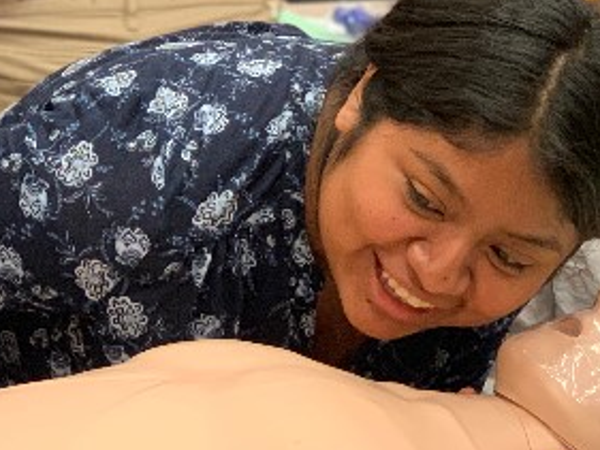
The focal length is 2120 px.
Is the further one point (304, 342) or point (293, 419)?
point (304, 342)

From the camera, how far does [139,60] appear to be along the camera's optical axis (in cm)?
174

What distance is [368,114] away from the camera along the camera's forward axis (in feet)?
5.09

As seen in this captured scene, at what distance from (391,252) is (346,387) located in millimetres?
187

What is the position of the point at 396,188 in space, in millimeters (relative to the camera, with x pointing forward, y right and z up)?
(1499, 68, 26)

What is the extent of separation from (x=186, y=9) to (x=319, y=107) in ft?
2.73

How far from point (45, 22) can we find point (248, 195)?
2.81 feet

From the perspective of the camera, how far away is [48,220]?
164cm

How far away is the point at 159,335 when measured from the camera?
1726 millimetres

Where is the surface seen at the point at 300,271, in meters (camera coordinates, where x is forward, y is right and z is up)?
(1.71, 0.00, -0.04)

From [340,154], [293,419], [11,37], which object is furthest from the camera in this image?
[11,37]

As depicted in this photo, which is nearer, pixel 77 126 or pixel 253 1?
pixel 77 126

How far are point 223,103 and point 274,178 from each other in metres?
0.07

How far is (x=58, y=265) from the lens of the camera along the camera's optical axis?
5.47 ft

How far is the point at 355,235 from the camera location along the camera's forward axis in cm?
154

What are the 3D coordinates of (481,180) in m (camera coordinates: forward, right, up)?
(1.47, 0.13, 0.03)

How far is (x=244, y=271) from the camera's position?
1.70 m

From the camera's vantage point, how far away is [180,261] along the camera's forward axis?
1676mm

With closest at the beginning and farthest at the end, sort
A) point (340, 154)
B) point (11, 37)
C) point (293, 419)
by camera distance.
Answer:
point (293, 419) → point (340, 154) → point (11, 37)

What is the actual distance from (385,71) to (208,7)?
38.9 inches

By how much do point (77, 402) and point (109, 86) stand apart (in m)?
0.46

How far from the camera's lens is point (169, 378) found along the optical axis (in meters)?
1.32

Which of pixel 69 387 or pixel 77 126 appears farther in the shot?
pixel 77 126
